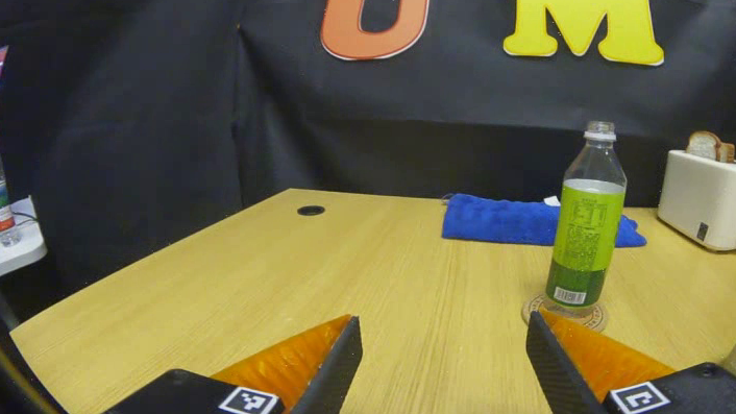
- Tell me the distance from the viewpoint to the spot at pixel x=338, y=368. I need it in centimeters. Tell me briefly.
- The z-distance from the camera to the spot at pixel x=338, y=368 is 11.2 cm.
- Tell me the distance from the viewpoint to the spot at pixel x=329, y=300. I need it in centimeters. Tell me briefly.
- The z-distance from the camera to the spot at pixel x=329, y=300 is 33.0 cm.
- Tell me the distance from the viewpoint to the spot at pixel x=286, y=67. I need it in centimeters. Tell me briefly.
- The z-distance from the camera to the spot at pixel x=286, y=67 is 73.9 cm.
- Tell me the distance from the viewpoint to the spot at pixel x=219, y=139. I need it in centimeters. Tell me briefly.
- The z-distance from the camera to the spot at pixel x=219, y=139 is 79.1 cm.
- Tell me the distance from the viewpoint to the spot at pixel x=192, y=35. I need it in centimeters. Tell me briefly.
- The z-distance from the camera to the spot at pixel x=192, y=35 is 63.7 cm.
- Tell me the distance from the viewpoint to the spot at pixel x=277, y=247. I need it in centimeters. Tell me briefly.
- The z-distance from the camera to the spot at pixel x=277, y=247 is 46.4 cm.
